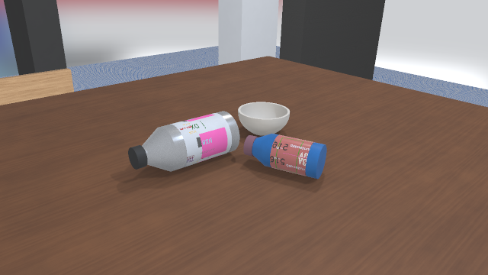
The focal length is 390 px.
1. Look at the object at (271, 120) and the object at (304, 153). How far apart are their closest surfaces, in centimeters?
5.9cm
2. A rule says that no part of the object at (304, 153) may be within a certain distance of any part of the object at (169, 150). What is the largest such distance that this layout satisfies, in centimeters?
1.4cm
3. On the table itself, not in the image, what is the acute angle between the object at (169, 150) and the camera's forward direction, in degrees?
49°
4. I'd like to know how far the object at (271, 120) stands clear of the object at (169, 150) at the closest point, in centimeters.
5.6cm
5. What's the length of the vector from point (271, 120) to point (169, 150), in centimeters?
19.7cm
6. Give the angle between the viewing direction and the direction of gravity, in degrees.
66°
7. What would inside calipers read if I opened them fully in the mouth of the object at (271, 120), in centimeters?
8.2cm
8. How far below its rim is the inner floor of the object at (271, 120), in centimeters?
3.6cm
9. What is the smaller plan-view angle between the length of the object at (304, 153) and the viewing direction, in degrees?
64°
